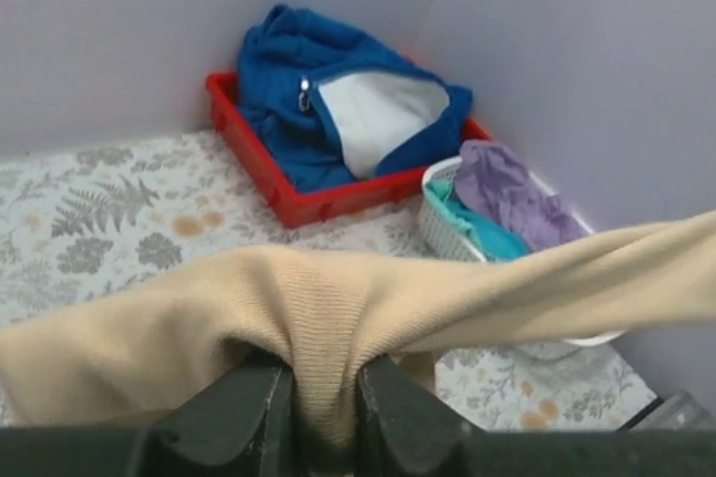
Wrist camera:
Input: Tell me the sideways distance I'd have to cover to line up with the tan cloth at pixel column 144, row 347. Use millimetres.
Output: 41 to the left
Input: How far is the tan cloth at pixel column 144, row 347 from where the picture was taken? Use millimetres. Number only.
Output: 140
